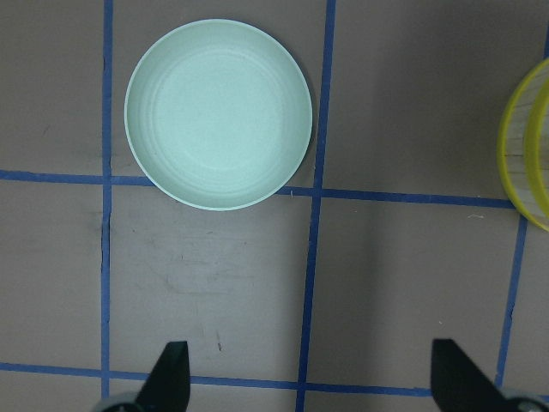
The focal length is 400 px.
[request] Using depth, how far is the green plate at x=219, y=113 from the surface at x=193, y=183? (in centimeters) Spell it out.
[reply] eight centimetres
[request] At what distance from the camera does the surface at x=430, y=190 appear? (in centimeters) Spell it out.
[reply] forty-six centimetres
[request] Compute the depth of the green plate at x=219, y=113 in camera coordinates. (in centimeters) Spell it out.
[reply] forty-four centimetres
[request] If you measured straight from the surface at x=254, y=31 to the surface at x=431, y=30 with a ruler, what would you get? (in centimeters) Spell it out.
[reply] nineteen centimetres
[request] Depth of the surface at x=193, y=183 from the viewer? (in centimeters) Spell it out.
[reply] forty-five centimetres
